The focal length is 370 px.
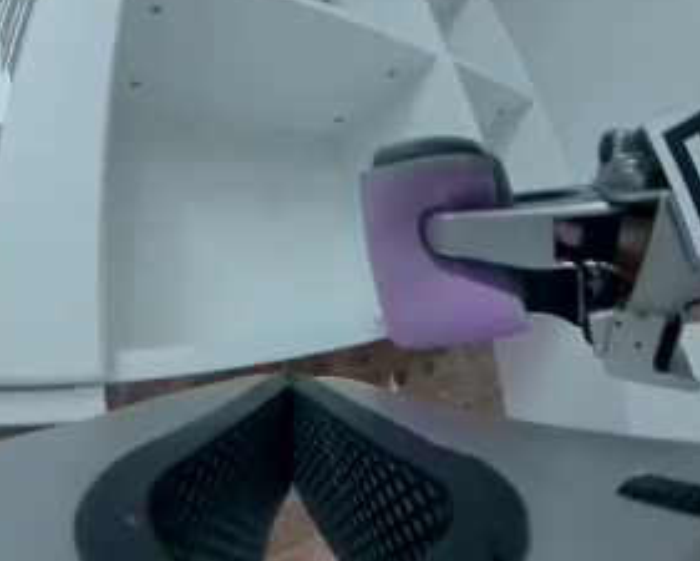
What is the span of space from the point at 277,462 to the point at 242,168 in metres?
0.47

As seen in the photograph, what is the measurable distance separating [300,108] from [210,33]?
0.20m

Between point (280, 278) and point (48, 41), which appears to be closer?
point (48, 41)

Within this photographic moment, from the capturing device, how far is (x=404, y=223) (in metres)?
0.21

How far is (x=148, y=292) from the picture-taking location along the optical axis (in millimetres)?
406

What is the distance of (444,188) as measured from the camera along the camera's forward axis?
20.2 cm

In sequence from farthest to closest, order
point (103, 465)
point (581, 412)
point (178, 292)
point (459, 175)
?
point (581, 412) → point (178, 292) → point (459, 175) → point (103, 465)

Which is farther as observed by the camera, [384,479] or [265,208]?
[265,208]

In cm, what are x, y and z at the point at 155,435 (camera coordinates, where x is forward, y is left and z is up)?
(7.8, 4.1, -3.6)

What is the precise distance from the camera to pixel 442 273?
21.4 centimetres

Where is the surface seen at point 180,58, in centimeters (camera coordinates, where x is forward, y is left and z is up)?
(34.2, 18.9, 24.4)

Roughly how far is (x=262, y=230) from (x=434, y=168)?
35.6 cm

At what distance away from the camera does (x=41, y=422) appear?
5.80 inches

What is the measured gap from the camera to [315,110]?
20.53 inches

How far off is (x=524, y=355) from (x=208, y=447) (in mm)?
764

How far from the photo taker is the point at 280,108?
49.5cm

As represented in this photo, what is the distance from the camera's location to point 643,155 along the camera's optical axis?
5.86 inches

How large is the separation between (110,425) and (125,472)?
24mm

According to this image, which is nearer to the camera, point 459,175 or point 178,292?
point 459,175

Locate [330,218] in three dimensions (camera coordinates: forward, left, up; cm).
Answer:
(59.1, 3.1, 9.7)

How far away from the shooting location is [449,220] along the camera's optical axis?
0.653 feet

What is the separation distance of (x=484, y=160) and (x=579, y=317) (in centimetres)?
9.9

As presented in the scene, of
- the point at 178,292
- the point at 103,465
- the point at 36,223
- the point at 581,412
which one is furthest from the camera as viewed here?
the point at 581,412
